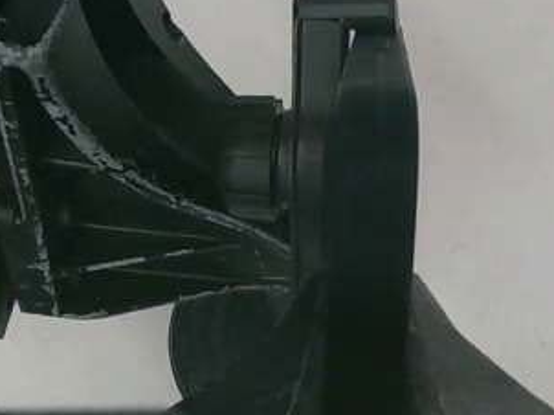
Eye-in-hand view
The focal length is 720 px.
measured depth of the black phone seen at 369,212: 9.9 centimeters
the spot at pixel 398,313 depth from viewpoint: 10.2 centimeters
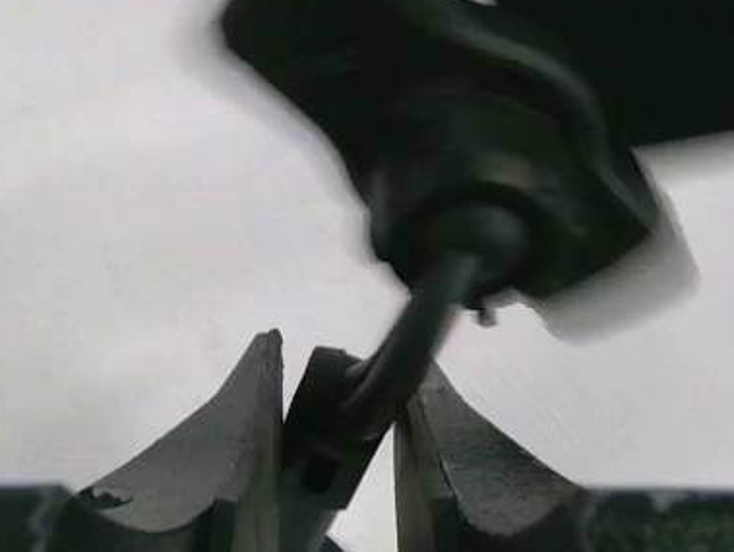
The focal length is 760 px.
measured depth of the spot at pixel 357,523: 28.0 centimeters
the spot at pixel 715,105 depth from viewpoint: 12.3 centimeters
